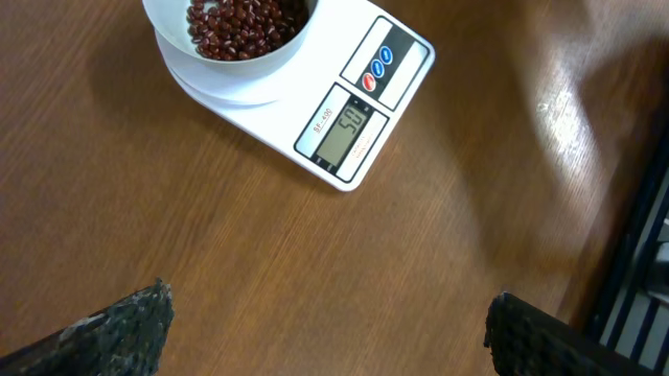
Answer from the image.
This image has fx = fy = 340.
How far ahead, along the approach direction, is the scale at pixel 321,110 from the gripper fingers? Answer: ~21.0 centimetres
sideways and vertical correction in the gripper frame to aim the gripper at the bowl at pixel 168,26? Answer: left: 11.7 centimetres, up: 7.0 centimetres
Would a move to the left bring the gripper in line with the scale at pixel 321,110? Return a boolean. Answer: true
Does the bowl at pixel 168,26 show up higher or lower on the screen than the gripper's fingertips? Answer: higher
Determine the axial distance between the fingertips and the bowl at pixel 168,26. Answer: ~19.1 centimetres
